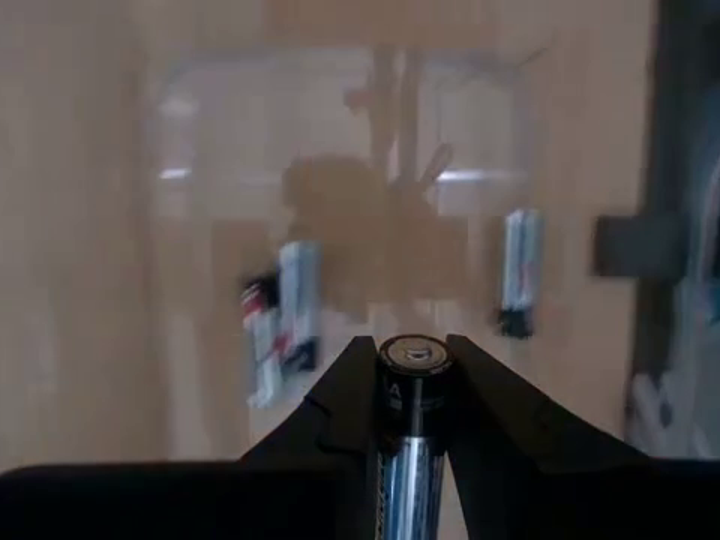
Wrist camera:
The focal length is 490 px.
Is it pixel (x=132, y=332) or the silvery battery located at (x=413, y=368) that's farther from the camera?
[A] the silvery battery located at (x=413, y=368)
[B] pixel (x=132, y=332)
B
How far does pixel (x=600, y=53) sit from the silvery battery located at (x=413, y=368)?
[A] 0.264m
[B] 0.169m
B
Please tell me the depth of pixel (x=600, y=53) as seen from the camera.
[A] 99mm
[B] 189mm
B
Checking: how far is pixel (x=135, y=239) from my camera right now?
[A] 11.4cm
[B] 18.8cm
B
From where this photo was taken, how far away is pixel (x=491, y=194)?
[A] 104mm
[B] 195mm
B
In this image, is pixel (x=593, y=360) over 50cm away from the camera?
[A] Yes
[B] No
B
